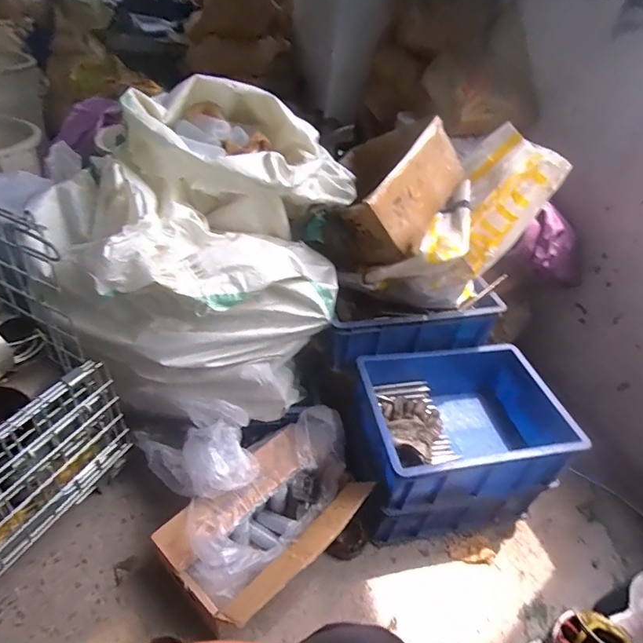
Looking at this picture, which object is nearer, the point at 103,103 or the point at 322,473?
the point at 322,473

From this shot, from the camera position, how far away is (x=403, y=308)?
102.0 centimetres

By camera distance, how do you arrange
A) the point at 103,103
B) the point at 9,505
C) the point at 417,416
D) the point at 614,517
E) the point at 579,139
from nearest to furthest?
the point at 9,505
the point at 417,416
the point at 614,517
the point at 579,139
the point at 103,103

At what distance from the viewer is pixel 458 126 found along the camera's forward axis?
129.6cm

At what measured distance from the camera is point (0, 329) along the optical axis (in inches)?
28.43

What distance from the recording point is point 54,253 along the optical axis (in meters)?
0.626

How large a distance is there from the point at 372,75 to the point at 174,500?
4.903ft

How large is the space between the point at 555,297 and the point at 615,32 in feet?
2.165

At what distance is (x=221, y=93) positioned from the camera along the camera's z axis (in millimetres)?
880

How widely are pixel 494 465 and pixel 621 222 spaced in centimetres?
72.9

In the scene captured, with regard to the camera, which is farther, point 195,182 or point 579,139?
point 579,139

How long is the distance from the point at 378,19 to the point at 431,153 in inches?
35.69

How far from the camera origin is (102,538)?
2.954 feet

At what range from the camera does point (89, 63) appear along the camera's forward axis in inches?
79.37

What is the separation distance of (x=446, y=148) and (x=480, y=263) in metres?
0.261

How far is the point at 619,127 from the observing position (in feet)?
3.568

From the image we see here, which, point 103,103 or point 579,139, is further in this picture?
point 103,103

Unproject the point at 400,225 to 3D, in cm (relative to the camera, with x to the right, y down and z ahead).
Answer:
(15.3, -18.4, 85.2)

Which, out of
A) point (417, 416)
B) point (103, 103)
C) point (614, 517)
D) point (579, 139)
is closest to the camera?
point (417, 416)

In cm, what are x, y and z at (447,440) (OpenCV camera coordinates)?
(27.5, 25.9, 96.2)

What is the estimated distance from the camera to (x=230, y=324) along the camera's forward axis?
0.831 meters

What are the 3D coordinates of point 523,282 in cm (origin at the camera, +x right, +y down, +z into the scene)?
(56.3, -11.0, 123.4)

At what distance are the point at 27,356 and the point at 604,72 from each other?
1450 millimetres
